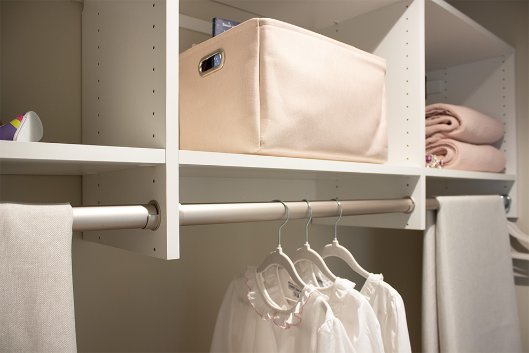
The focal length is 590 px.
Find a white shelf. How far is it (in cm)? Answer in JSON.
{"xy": [279, 167], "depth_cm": 115.0}
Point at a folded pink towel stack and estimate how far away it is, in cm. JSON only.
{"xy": [464, 138], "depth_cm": 180.9}
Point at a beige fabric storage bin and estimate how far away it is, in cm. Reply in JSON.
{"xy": [283, 95], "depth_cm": 114.7}
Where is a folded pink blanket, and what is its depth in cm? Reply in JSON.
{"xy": [467, 155], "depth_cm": 176.5}
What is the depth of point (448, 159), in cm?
176.2
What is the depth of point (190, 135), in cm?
126.8
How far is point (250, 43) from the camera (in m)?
1.132
